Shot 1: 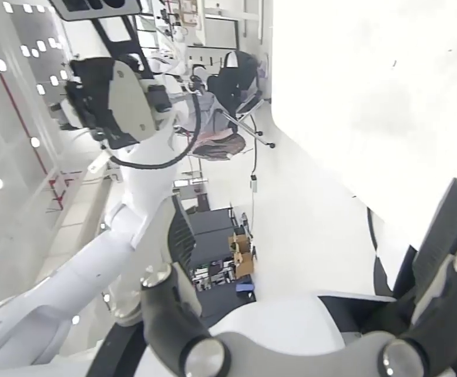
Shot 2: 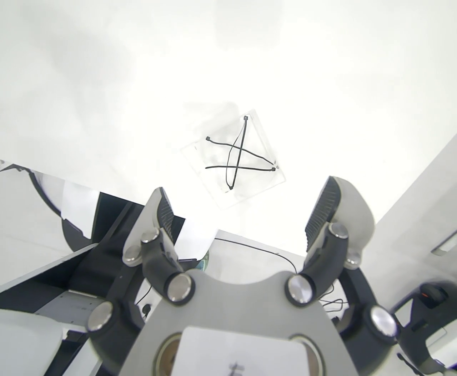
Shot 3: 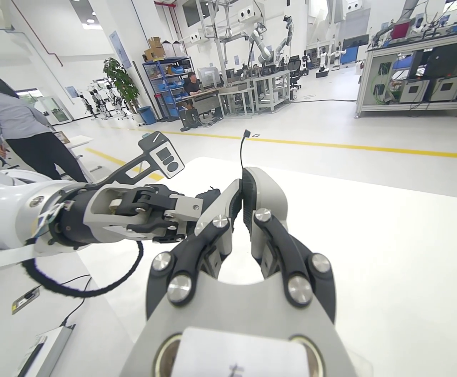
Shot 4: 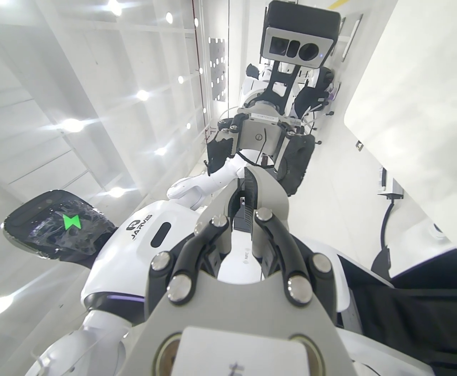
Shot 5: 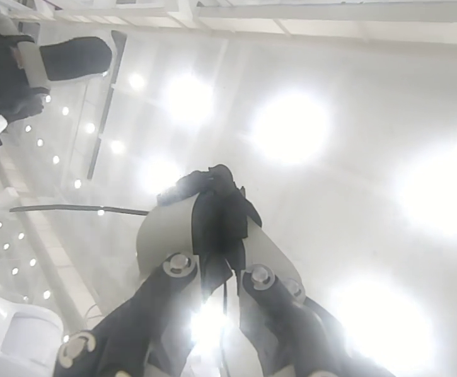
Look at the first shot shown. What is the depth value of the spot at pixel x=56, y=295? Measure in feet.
1.9 feet.
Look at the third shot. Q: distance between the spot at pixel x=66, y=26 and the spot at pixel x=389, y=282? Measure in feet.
27.7 feet.
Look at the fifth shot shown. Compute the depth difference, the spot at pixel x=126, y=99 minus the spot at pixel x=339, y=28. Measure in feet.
6.3 feet.
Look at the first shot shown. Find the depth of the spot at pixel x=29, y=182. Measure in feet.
23.1 feet.
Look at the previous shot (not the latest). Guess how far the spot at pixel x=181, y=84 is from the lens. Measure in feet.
19.1 feet.
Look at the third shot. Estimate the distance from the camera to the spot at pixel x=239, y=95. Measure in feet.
13.7 feet.
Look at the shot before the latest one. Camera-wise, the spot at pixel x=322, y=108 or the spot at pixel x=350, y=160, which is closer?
The spot at pixel x=350, y=160.
